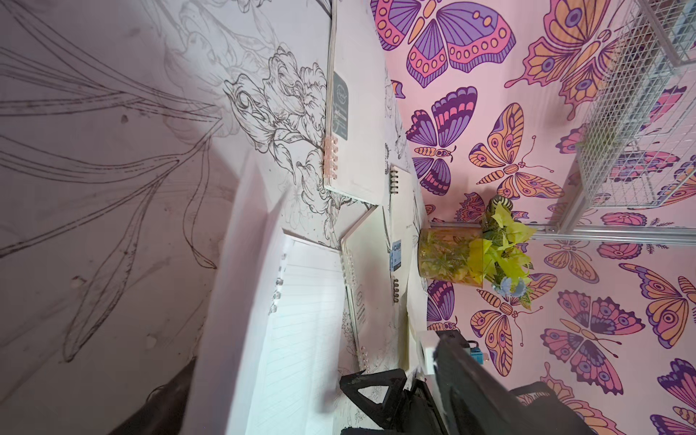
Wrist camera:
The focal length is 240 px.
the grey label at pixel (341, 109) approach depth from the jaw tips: 24.6 centimeters
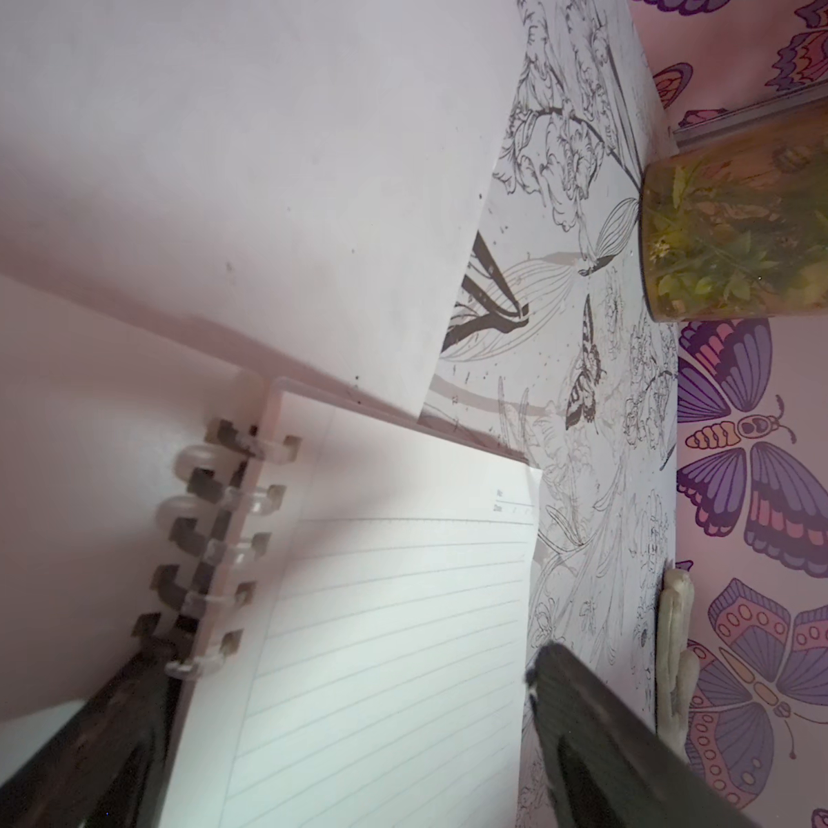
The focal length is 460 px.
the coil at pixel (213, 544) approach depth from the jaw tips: 1.0 centimeters
